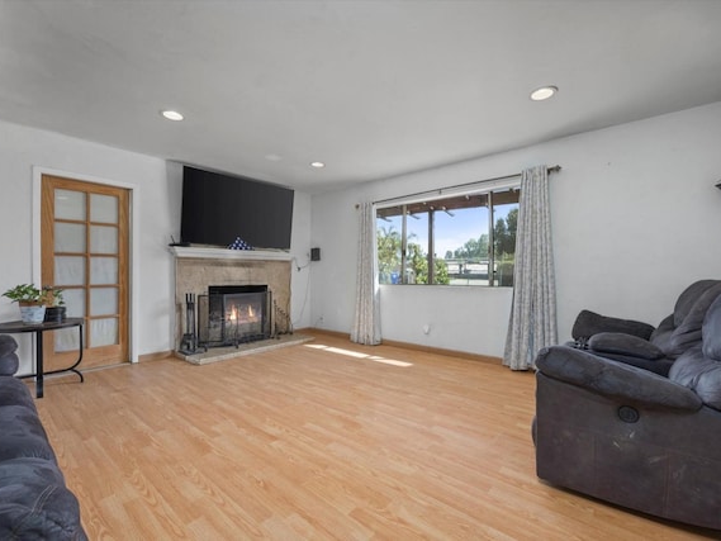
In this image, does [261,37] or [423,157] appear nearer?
[261,37]

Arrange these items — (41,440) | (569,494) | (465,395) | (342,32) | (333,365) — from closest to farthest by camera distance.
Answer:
(41,440) → (569,494) → (342,32) → (465,395) → (333,365)

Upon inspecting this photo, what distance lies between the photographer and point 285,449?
2.09m

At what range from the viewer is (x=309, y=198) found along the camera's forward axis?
6.28 metres

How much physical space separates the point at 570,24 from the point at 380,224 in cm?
357

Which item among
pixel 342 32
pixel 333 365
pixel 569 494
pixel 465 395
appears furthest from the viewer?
pixel 333 365

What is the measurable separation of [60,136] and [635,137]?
570cm

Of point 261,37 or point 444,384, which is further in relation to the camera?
point 444,384

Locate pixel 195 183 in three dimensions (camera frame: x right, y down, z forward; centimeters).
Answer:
(-212, -112, 441)

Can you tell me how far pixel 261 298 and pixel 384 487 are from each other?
159 inches

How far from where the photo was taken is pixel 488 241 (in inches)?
163

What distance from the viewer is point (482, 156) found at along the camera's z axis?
13.5 ft

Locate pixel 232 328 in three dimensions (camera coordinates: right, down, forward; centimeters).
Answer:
(-186, 85, 497)

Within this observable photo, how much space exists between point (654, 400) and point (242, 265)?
4914 mm

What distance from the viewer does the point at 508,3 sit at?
5.77 feet

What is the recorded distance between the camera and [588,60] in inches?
87.2

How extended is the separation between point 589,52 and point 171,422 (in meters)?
3.77

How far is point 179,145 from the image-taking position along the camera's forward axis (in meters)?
3.77

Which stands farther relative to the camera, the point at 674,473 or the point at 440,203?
the point at 440,203

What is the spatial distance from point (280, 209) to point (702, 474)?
5178 mm

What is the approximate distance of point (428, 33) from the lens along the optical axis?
1.99 meters

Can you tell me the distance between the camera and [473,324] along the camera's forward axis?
4.21 metres

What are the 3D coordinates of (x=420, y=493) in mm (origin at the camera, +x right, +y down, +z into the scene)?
(296, 1103, 1670)
